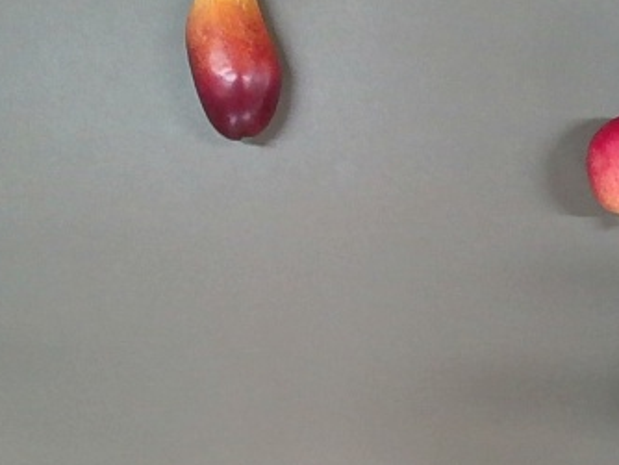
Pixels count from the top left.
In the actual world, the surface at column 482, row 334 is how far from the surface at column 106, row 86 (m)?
0.379m
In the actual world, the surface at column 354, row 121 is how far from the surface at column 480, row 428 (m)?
0.286m
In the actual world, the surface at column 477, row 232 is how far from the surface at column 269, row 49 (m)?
0.219m
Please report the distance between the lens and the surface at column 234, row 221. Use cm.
62.8cm
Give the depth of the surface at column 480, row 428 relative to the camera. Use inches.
24.0in
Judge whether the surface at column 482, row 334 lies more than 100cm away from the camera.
no
